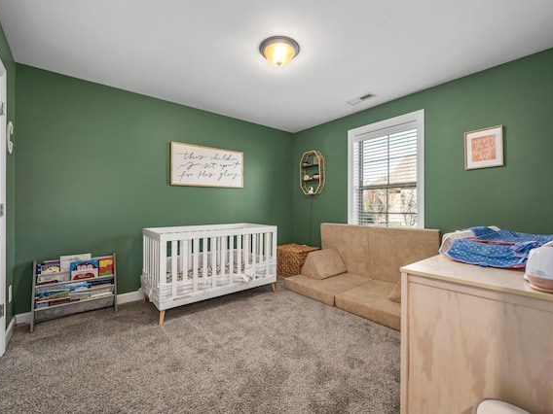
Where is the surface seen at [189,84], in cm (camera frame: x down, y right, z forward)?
(-130, -91, 277)

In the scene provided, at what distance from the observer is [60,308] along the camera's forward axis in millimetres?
2395

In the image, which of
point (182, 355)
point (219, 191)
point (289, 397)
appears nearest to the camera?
point (289, 397)

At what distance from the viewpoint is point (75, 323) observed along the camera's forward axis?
237 cm

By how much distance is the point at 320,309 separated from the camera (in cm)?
262

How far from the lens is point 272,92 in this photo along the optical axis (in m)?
2.97

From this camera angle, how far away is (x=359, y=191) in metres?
3.63

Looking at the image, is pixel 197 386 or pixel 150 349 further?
pixel 150 349

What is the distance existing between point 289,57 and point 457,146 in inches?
74.6

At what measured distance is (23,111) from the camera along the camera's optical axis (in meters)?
2.42

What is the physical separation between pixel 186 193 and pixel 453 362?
3.09m

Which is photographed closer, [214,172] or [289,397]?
[289,397]

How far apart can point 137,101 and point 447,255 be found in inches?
130

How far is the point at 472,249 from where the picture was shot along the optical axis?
1276mm

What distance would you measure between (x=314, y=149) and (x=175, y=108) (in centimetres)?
210

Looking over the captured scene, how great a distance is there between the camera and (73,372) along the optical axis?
5.52 feet

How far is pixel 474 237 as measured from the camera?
1.52 m

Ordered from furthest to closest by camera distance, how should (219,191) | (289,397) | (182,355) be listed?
(219,191), (182,355), (289,397)

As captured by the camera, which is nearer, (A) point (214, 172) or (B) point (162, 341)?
(B) point (162, 341)

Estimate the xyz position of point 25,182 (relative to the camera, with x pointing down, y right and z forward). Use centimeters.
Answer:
(-23, -228, 243)

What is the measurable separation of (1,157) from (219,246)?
1752 mm

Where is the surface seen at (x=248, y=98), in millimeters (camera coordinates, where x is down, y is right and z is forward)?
(-1303, -328, 3139)

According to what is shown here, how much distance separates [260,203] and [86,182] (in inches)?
87.4
